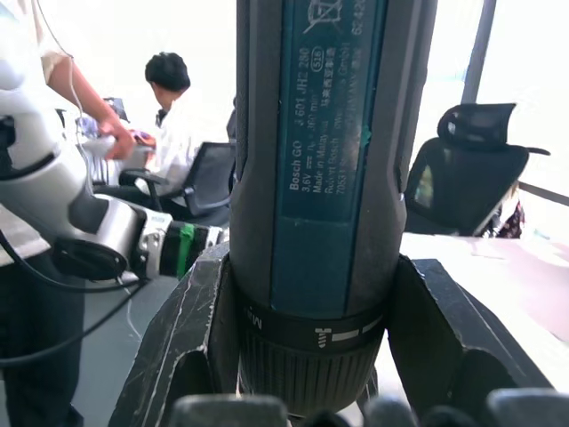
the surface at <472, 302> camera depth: 66 millimetres
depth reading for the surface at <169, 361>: 57 millimetres
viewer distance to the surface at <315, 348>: 76 millimetres
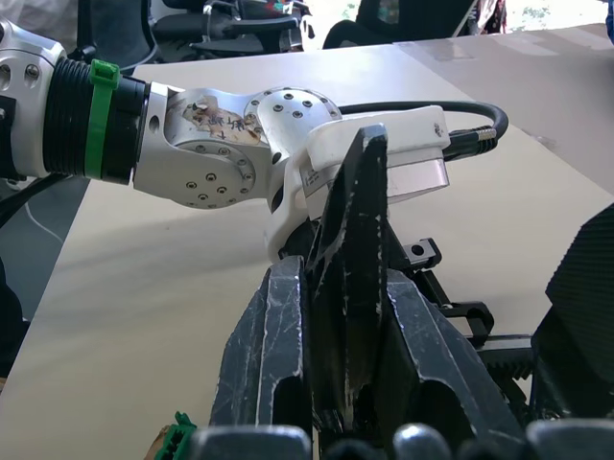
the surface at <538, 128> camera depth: 369 millimetres
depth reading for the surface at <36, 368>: 185 millimetres
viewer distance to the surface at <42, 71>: 160 millimetres
